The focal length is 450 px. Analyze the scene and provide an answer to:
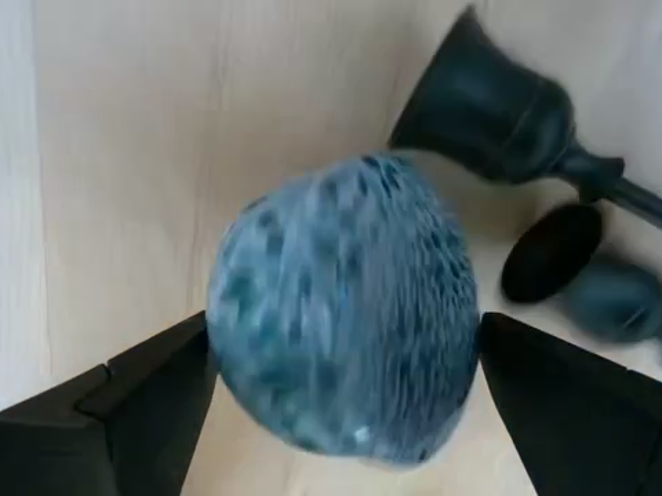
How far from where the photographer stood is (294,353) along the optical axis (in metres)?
0.079

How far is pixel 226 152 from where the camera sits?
12.2 centimetres

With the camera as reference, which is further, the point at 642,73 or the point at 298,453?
the point at 298,453

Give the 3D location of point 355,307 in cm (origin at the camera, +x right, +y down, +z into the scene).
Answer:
(0.4, 1.1, 7.9)

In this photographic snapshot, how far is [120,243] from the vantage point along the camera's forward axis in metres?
0.135

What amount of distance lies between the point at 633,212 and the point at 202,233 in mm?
121

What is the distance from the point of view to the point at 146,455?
0.067 meters

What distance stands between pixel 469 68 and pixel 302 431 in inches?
3.50

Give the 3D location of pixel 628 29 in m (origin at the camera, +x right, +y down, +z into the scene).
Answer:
(0.069, -0.051, 0.107)

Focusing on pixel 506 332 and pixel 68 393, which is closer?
pixel 68 393

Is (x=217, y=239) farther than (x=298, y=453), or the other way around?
(x=298, y=453)

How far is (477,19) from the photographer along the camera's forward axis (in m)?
0.107

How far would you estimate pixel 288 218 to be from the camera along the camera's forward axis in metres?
0.083

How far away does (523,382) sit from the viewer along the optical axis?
8.9cm

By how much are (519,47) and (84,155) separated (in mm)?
119

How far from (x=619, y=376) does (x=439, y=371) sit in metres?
0.030

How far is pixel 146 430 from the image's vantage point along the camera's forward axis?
67mm

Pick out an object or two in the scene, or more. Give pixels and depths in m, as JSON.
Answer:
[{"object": "blue-grey dimpled ball", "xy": [337, 310], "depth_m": 0.079}]
